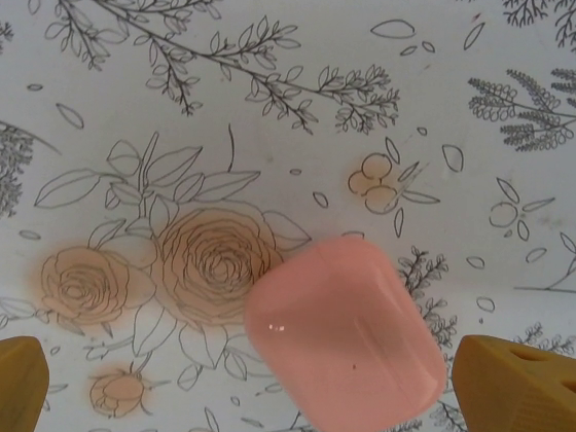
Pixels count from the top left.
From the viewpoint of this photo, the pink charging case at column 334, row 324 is 102 mm away.
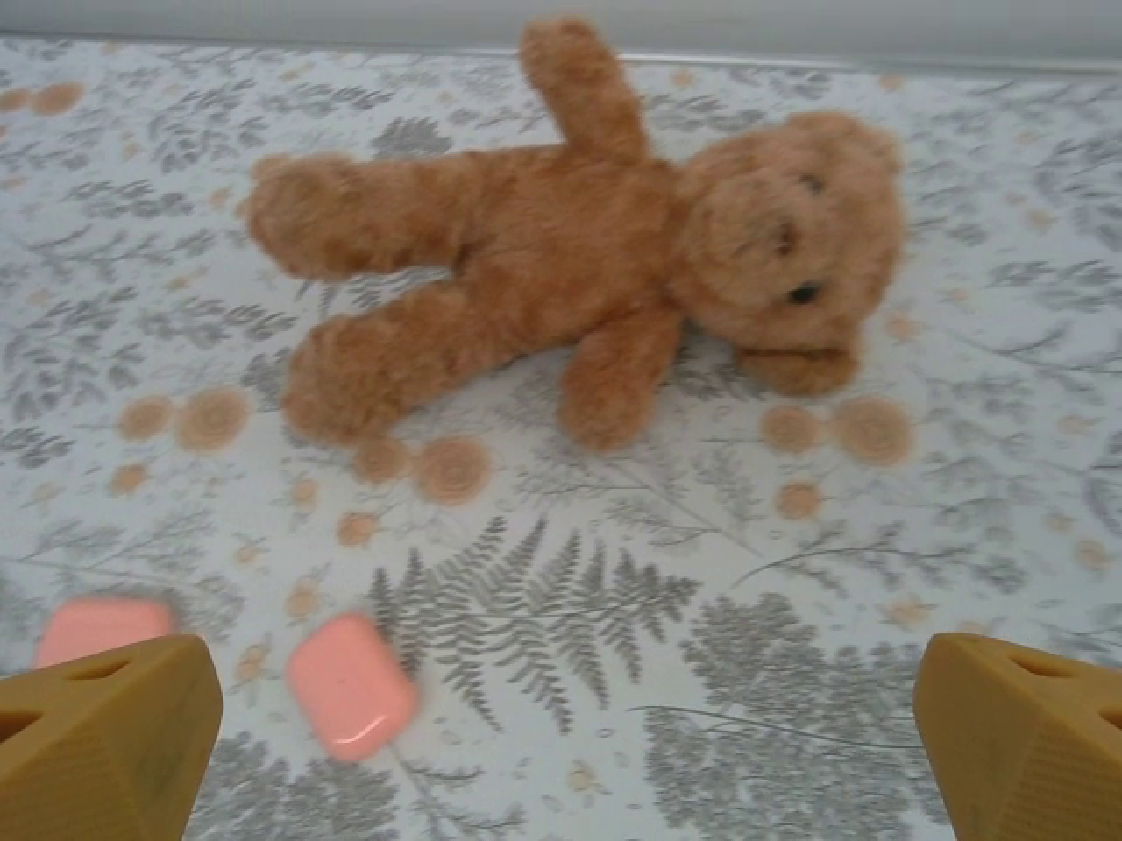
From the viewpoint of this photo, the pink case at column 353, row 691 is 296 mm away.
